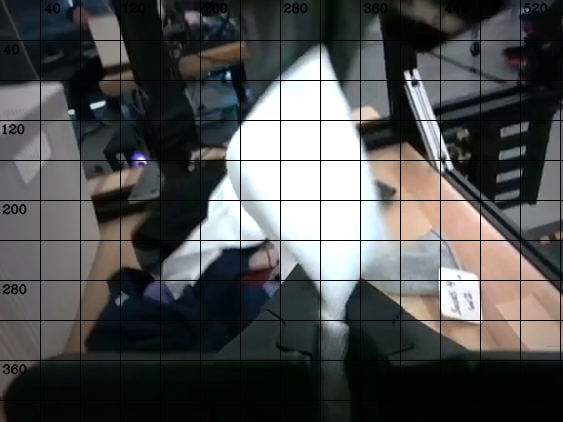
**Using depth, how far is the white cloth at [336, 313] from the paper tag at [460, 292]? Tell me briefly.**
Estimated: 11.1in.

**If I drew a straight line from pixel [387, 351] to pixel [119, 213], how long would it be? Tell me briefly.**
Around 24.0in, point to point.

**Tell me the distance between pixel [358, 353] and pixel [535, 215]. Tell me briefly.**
Best guess: 73.2in.

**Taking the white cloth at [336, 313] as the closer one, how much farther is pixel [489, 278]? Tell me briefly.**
Roughly 10.0in.

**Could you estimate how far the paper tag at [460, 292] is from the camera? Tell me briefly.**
It's roughly 12.7in from the lens.

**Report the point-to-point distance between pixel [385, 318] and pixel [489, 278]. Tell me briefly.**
It's about 12.6in.

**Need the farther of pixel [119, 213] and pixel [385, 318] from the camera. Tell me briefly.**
Pixel [119, 213] is more distant.

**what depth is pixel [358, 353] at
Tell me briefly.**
Roughly 2.7in.

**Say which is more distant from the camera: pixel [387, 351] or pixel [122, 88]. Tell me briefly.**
Pixel [122, 88], by depth.

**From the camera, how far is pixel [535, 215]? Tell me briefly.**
62.6in or so.

